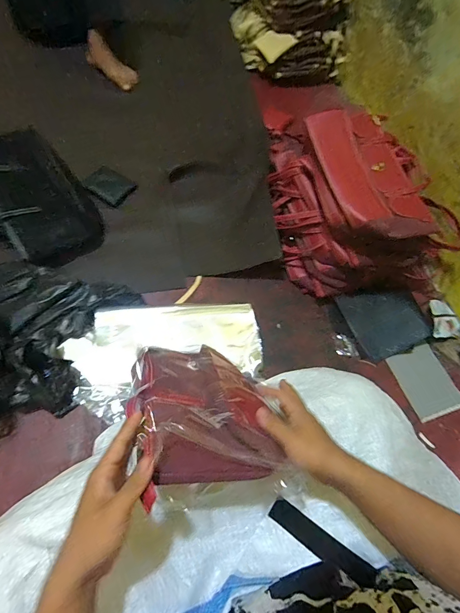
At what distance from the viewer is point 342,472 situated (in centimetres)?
38.0

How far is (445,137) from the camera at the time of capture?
2.996 feet

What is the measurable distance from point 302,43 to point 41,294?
4.642ft

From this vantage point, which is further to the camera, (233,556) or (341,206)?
(341,206)

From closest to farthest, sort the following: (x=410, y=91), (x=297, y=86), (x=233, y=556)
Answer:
1. (x=233, y=556)
2. (x=410, y=91)
3. (x=297, y=86)

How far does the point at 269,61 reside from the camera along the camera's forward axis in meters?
1.366

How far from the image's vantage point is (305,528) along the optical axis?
1.563ft

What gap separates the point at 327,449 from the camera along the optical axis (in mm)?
395

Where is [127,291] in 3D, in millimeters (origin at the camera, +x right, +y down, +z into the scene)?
(-245, -35, 797)

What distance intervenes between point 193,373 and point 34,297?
42.5cm

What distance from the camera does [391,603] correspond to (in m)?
0.265

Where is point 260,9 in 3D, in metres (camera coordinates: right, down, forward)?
(0.121, -1.177, 1.321)

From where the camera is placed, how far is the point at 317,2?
1.249 meters

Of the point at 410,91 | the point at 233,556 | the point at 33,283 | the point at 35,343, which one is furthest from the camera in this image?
the point at 410,91

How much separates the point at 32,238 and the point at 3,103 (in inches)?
41.52

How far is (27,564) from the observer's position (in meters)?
0.378

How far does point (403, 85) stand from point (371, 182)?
62.4cm

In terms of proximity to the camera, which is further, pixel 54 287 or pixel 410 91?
pixel 410 91

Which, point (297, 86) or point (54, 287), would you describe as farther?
point (297, 86)

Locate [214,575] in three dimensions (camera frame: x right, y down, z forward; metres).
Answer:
(-0.021, 0.359, 0.444)

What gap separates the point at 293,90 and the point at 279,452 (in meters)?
1.518

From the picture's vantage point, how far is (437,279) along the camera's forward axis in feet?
3.060

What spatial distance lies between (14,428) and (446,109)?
1.282m
